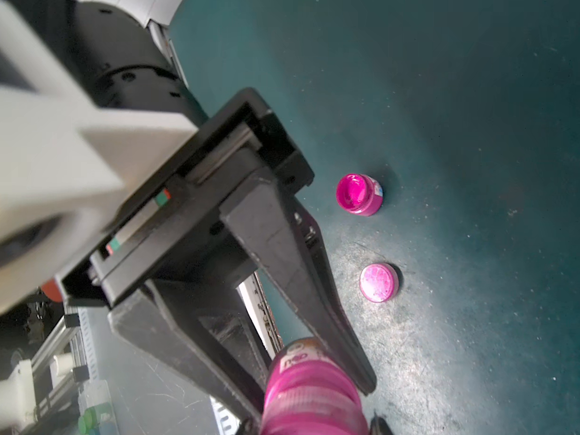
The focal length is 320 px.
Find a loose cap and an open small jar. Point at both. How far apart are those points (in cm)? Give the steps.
Loose cap: pixel (378, 281), depth ≈ 27.8 cm
Open small jar: pixel (359, 196), depth ≈ 27.4 cm
Difference in the image plane ≈ 7.2 cm
Depth difference = 27.8 - 27.4 = 0.4 cm
Distance = √(difference in the image plane² + depth difference²) = √(7.2² + 0.4²) = 7.2 cm
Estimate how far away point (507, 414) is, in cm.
22.9
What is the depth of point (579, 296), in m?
0.207
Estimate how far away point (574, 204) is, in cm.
21.0
